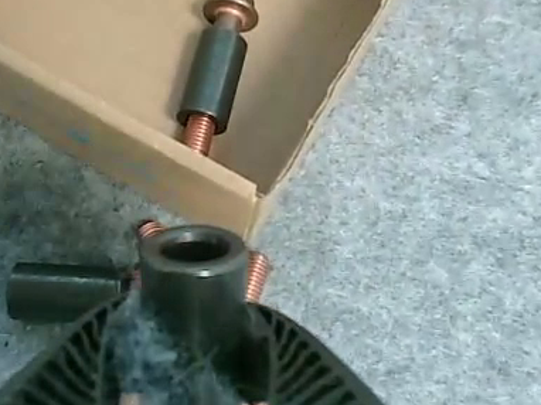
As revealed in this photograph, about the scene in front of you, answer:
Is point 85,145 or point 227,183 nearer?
point 227,183

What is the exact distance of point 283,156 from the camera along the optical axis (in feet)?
0.743

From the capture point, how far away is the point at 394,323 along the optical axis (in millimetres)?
213

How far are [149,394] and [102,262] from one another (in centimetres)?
11.1

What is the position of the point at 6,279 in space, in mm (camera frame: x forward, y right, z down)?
(205, -86, 25)

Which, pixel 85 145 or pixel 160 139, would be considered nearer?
pixel 160 139

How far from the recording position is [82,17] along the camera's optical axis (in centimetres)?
23.8

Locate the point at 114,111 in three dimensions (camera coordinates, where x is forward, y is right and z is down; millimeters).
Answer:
(174, -43, -25)

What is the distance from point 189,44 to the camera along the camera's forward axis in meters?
0.239

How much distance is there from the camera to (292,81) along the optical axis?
0.779ft

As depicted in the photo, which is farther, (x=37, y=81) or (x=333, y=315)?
(x=333, y=315)

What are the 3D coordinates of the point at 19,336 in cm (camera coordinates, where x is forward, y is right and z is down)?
(20.0, -8.0, 4.3)

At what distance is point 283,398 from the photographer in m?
0.098

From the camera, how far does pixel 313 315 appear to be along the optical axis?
0.211m

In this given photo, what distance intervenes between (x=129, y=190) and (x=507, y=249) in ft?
0.432

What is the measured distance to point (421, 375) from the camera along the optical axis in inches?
8.19

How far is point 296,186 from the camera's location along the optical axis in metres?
0.226

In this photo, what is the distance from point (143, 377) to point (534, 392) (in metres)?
0.151

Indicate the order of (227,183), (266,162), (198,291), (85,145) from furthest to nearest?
(266,162) > (85,145) > (227,183) > (198,291)

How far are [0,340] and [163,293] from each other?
12.0 centimetres

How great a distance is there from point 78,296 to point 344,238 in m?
0.090

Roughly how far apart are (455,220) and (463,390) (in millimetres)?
57

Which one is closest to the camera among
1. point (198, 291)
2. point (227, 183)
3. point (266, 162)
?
point (198, 291)
